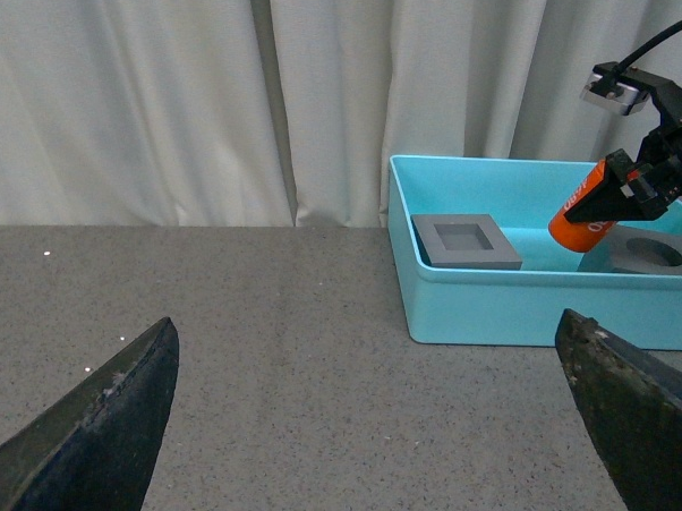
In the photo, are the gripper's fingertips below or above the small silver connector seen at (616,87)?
Below.
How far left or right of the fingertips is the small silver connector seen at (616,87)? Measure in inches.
9.2 in right.
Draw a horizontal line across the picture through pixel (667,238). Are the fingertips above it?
No.
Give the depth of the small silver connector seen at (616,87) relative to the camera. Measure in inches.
14.4 in.
